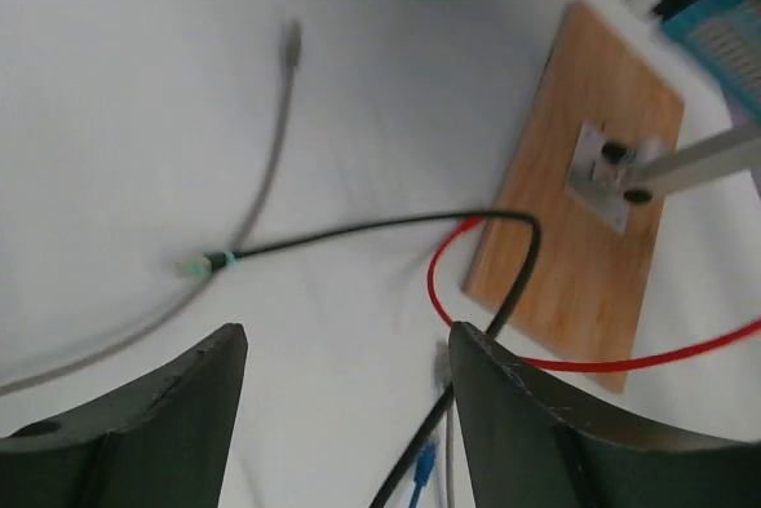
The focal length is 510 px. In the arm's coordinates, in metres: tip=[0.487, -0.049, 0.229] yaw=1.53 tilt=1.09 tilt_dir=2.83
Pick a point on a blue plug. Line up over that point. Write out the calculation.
Blue plug: pixel (425, 459)
Where the gripper would land: (205, 345)
Offset right in the picture ≈ 0.177 m
Offset up in the picture ≈ -0.094 m
Picture right, in the arm's axes = (cos(yaw), sin(yaw)) = (cos(1.53), sin(1.53)) = (0.041, 0.999)
Picture up, in the arm's axes = (-sin(yaw), cos(yaw)) = (-0.999, 0.041)
Move = offset right × picture right + offset up × picture up = 0.177 × (0.041, 0.999) + (-0.094) × (-0.999, 0.041) = (0.101, 0.173) m
Goal = tip + move = (0.487, -0.049) + (0.101, 0.173) = (0.588, 0.124) m
Distance to move = √(0.101² + 0.173²) = 0.200 m
Lined up before the move (within 0.02 m)? 0.200 ≥ 0.02, so no
